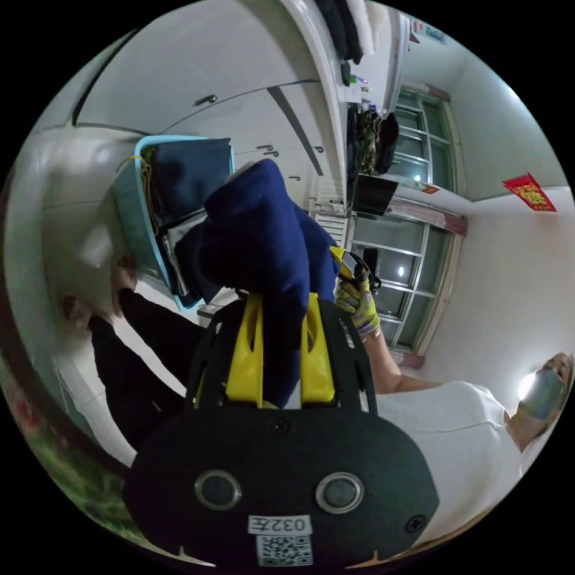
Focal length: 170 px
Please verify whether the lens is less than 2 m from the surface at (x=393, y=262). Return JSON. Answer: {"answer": false}
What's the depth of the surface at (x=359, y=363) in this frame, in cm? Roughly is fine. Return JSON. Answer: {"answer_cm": 7}
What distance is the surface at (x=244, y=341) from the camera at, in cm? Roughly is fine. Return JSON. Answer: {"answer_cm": 8}
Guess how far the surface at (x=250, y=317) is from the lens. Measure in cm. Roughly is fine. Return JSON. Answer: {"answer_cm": 10}
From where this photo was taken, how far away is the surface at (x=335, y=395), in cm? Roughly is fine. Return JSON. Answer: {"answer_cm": 6}
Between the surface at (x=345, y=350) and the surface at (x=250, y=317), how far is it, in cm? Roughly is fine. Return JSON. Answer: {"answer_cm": 5}
